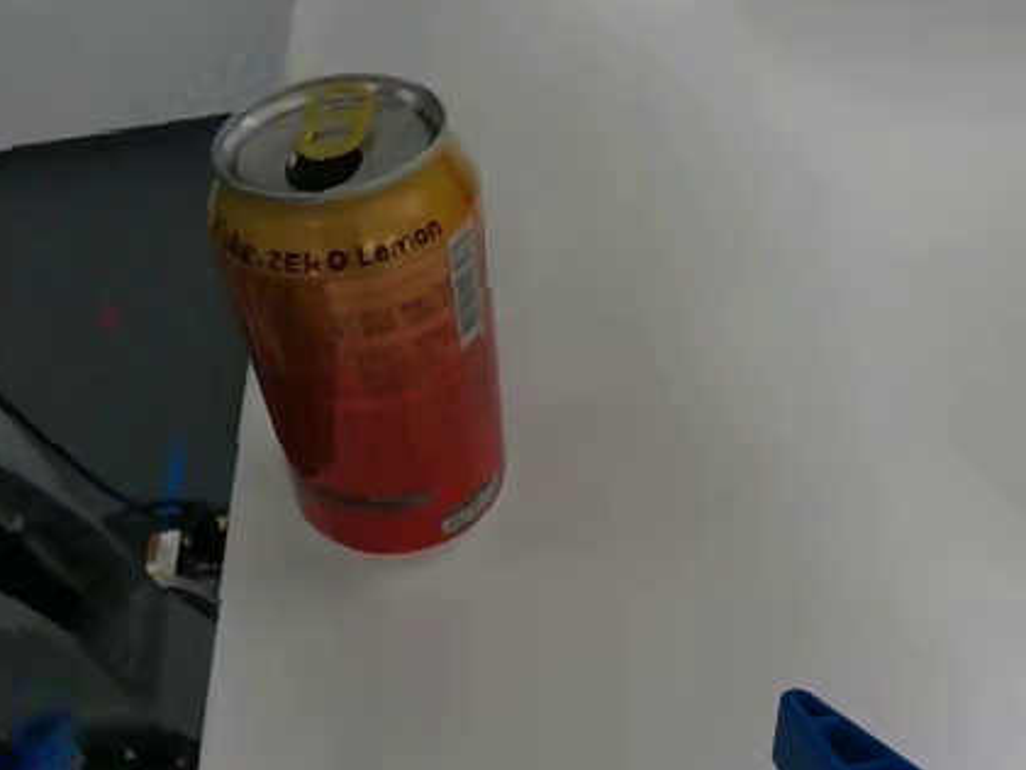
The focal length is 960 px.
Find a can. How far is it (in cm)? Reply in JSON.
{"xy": [354, 252], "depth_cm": 20.3}
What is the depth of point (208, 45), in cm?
198.2
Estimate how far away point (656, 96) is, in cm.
46.0
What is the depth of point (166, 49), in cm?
198.5
